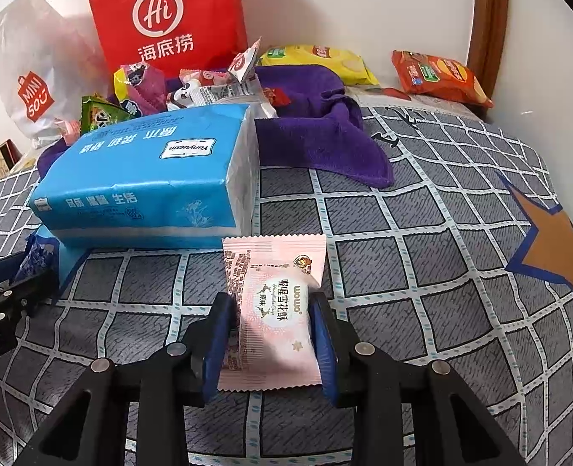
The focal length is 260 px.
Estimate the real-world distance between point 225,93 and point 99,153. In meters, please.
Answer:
That's roughly 0.134 m.
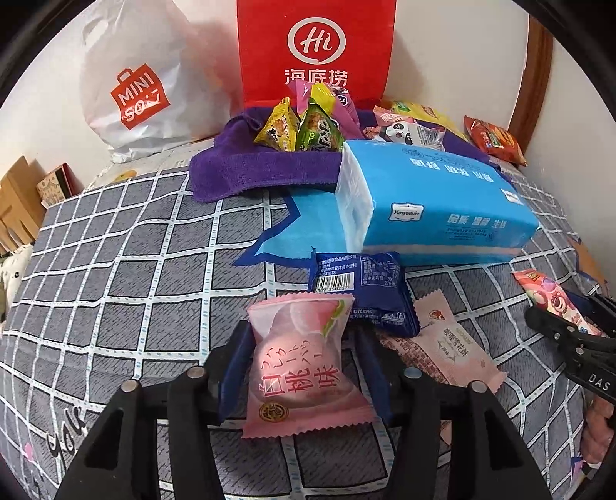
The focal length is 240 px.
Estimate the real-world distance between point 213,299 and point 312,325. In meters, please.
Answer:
That's roughly 0.066 m.
